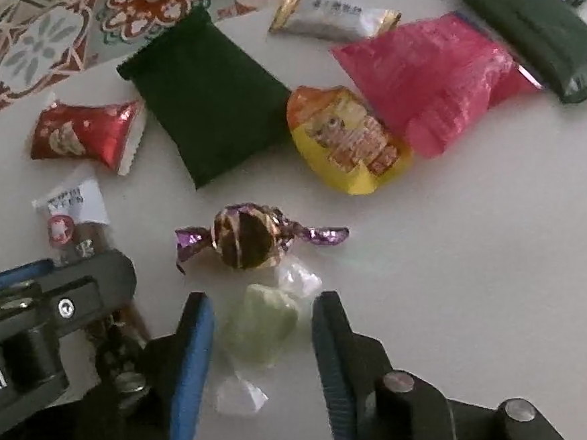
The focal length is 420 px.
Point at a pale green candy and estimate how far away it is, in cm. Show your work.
Pixel: (261, 322)
Edge pixels: (235, 310), (285, 340)
Size in pixels = √((285 - 235)² + (340 - 310)²) = 58 px
Physical size ≈ 1.8 cm
Depth = focal length × physical size / size in pixels = 420 × 1.8 / 58 = 13.0 cm
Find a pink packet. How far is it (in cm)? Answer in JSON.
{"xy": [429, 77], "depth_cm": 12.8}
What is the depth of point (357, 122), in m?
0.133
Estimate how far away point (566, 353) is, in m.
0.099
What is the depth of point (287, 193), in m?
0.147
